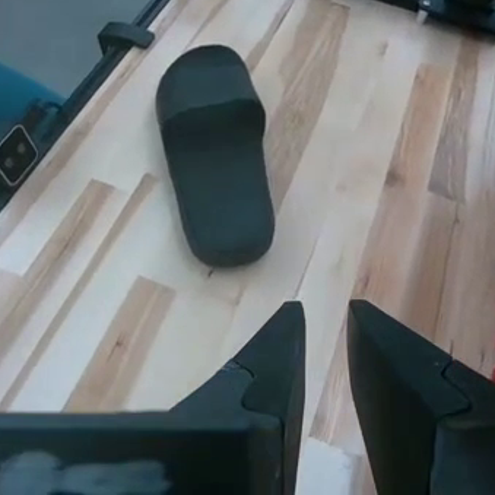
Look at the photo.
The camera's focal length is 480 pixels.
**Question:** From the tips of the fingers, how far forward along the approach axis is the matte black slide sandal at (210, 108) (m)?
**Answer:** Still 0.339 m.

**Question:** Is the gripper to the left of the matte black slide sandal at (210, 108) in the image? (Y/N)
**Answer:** N

